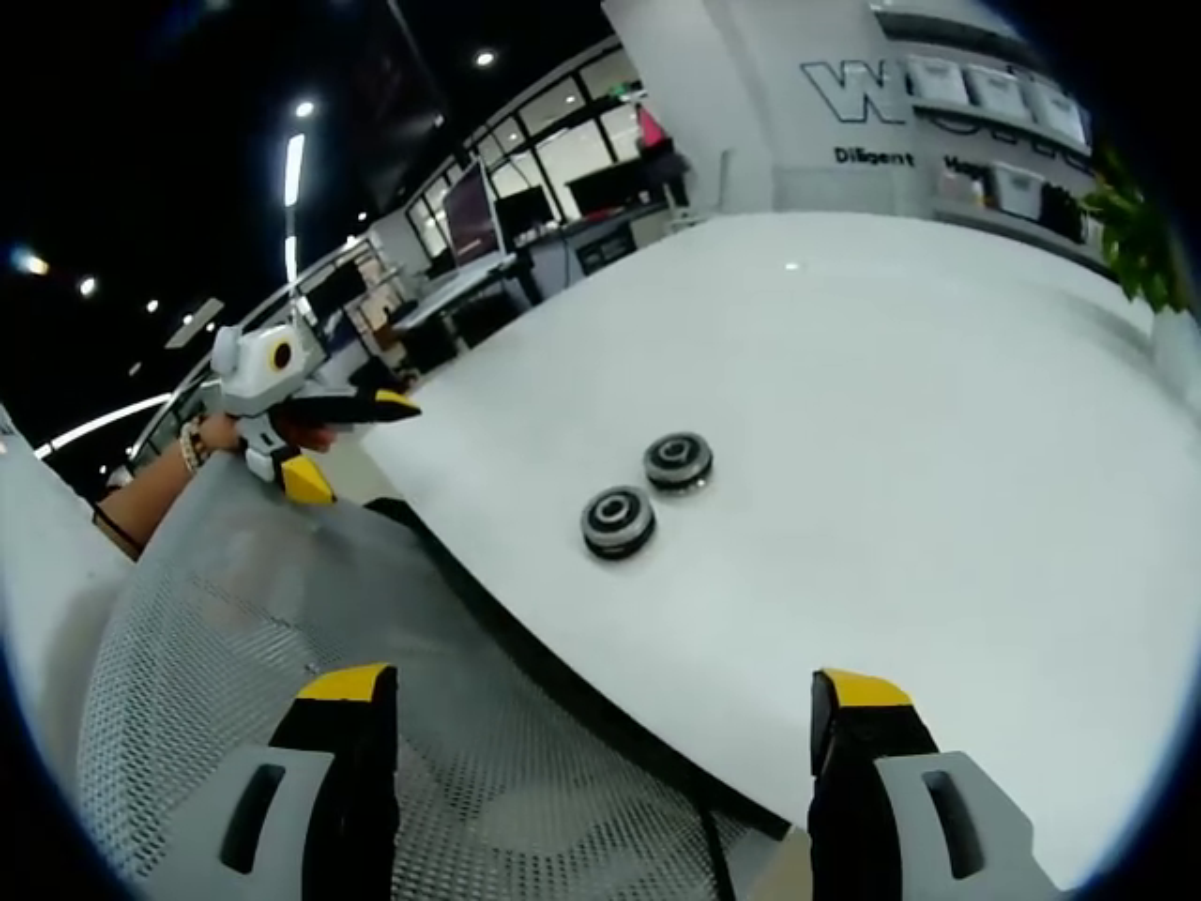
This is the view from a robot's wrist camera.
depth at the small metal wheel seen at 620,517: 0.215m.
the small metal wheel seen at 620,517 physical width: 0.041m.
